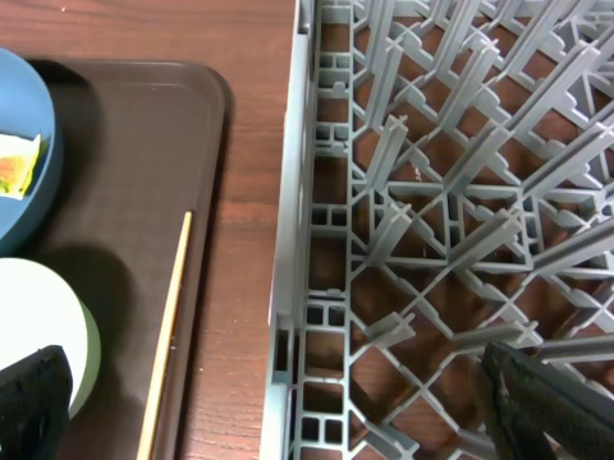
Question: What distance separates the surface at (310, 304) from the camera?
A: 15.5 inches B: 7.2 inches C: 10.6 inches D: 22.8 inches
Answer: C

Question: What distance separates the surface at (586, 26) from the camera?
A: 23.4 inches B: 8.1 inches C: 4.8 inches D: 13.8 inches
Answer: D

Question: What distance separates the surface at (133, 421) from the camera?
A: 5.6 inches B: 10.0 inches
Answer: B

Question: What distance separates the surface at (352, 360) from the camera?
A: 7.0 inches B: 10.2 inches
Answer: B

Question: What distance separates the surface at (129, 74) from the camera?
A: 13.5 inches B: 18.9 inches
Answer: A

Question: What distance separates the surface at (564, 297) from the camera?
A: 3.5 inches B: 19.7 inches C: 6.2 inches D: 11.1 inches
Answer: D

Question: Does the gap between the lens and the surface at (339, 160) exceed 20 inches?
A: Yes B: No
Answer: B

Question: Give the 3D distance separating the surface at (339, 160) and the surface at (586, 26).
A: 34.7 inches B: 68.0 inches C: 17.7 inches D: 9.0 inches
Answer: D

